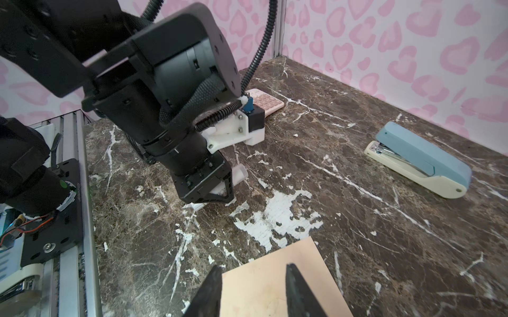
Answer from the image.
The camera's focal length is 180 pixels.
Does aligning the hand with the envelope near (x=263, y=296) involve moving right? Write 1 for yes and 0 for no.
1
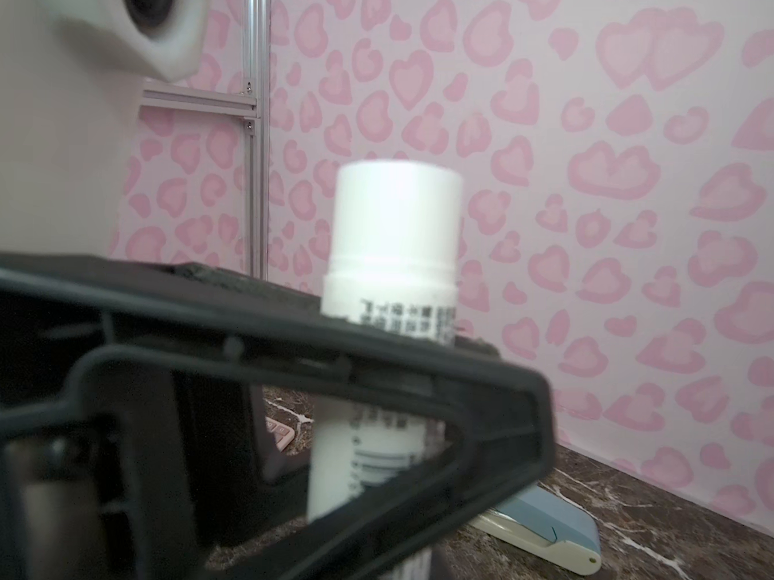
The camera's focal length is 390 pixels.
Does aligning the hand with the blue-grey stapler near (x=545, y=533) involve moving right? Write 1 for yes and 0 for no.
1
